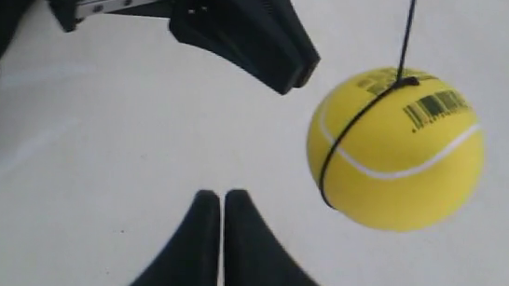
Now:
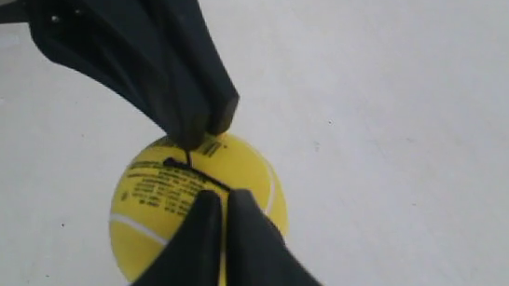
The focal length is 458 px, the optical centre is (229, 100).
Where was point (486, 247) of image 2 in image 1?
[492, 284]
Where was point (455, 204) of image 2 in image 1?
[468, 244]
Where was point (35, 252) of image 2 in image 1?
[100, 249]
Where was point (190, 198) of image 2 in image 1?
moved
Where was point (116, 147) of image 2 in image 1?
[171, 166]
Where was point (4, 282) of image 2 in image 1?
[73, 271]
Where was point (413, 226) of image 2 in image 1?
[428, 260]
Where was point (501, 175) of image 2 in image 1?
out of view
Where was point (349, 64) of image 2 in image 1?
hidden
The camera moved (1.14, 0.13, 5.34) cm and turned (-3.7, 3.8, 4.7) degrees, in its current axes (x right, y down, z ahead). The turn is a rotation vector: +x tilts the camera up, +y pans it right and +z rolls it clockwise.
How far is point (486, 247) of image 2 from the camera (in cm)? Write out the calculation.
In image 1: (492, 284)
Lens distortion: small
Without the rotation = (492, 284) rotated by (3.7, -3.8, -4.7) degrees = (460, 225)
Disparity in x = 460 − 486 = -26 px
Pixels from centre = 460 − 229 = 231 px
Depth = (focal length × move right − pixels from centre × move ahead) / disparity = (458 × 1.14 − 231 × 5.34) / (-26) = (522.12 − 1233.54) / (-26) = -711.42 / (-26) = 27.4 cm
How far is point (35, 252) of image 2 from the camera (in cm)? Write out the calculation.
In image 1: (100, 249)
Lens distortion: small
Without the rotation = (100, 249) rotated by (3.7, -3.8, -4.7) degrees = (81, 231)
Disparity in x = 81 − 35 = 46 px
Pixels from centre = 81 − 229 = -148 px
Depth = (focal length × move right − pixels from centre × move ahead) / disparity = (458 × 1.14 − (-148) × 5.34) / 46 = (522.12 − (-790.32)) / 46 = 1312.44 / 46 = 28.5 cm
